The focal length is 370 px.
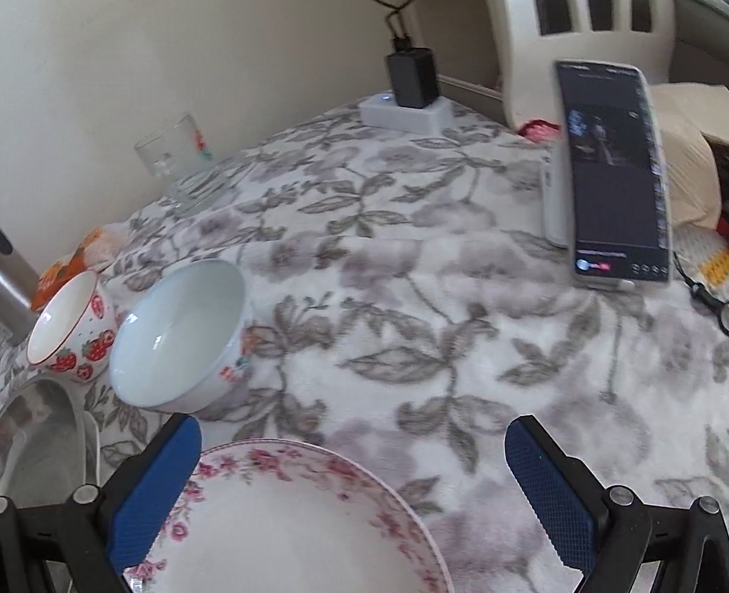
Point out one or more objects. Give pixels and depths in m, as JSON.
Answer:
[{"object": "plate", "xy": [296, 557], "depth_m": 0.148}]

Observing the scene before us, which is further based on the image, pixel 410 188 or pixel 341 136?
pixel 341 136

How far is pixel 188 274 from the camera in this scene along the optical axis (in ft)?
0.81

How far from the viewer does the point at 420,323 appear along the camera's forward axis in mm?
222

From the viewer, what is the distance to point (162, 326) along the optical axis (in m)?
0.24

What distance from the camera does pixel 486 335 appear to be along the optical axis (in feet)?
0.67

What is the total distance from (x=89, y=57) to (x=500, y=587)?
2.336 feet

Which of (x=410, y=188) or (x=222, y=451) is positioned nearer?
(x=222, y=451)

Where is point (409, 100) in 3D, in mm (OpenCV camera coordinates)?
(53, -221, 369)

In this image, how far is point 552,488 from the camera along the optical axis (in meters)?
0.07

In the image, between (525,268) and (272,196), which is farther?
(272,196)

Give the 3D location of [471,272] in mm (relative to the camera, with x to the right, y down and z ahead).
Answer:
(71, -16, 237)

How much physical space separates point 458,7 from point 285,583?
29.00 inches

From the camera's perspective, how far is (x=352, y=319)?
0.23 m

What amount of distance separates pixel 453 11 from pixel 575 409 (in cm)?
61.6

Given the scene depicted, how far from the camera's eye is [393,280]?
9.85 inches

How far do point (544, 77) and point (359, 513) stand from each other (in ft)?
1.42

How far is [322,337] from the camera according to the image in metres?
0.23
